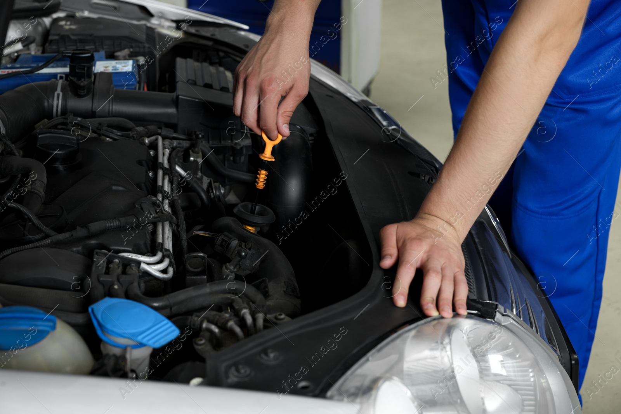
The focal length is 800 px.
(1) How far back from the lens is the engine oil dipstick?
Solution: Roughly 101.6 cm.
